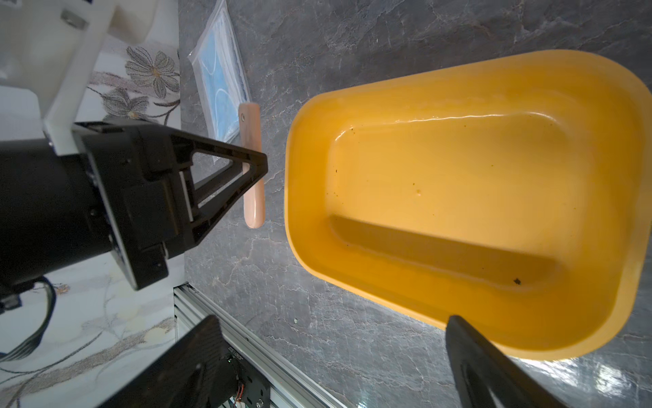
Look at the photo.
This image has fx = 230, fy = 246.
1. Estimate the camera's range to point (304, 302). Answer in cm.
33.8 centimetres
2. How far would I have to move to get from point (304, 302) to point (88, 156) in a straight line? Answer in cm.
30.1 centimetres
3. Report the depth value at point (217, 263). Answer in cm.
48.9 centimetres
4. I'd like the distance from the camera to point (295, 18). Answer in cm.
31.5 centimetres
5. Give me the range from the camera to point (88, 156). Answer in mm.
87 millimetres
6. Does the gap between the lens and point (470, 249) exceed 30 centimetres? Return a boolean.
false
